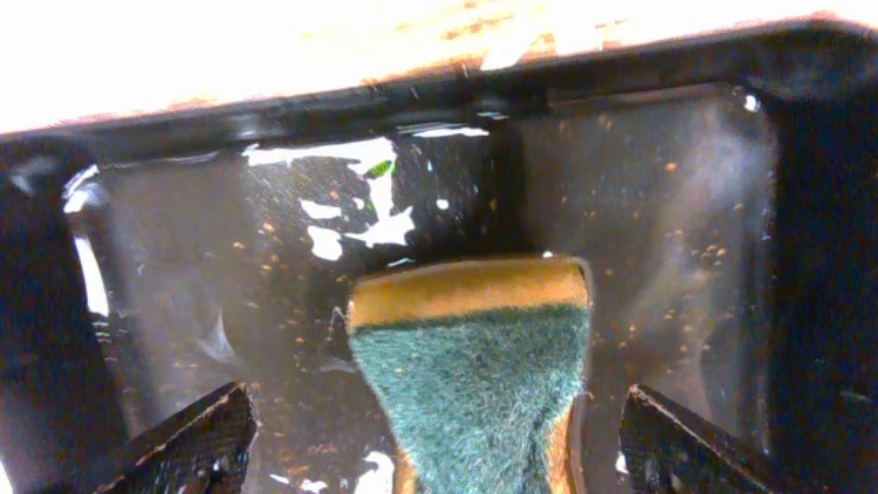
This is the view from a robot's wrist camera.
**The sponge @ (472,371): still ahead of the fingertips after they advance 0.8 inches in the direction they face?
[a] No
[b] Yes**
[a] No

